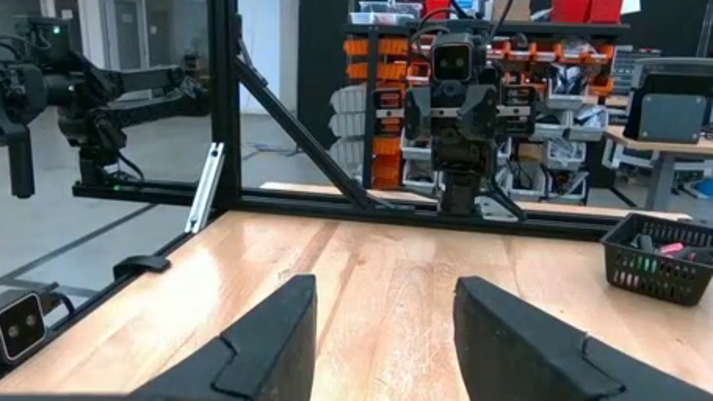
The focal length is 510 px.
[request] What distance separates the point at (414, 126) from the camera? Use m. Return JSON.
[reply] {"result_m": 0.6}
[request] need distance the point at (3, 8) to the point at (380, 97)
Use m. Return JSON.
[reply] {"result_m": 4.4}
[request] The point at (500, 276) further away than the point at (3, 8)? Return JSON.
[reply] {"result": false}
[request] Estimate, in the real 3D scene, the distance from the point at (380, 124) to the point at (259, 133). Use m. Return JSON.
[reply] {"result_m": 1.3}
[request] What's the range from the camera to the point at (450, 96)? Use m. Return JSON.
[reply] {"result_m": 0.6}
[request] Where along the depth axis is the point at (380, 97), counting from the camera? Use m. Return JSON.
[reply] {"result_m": 2.7}
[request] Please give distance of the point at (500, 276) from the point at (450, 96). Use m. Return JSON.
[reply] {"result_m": 0.2}
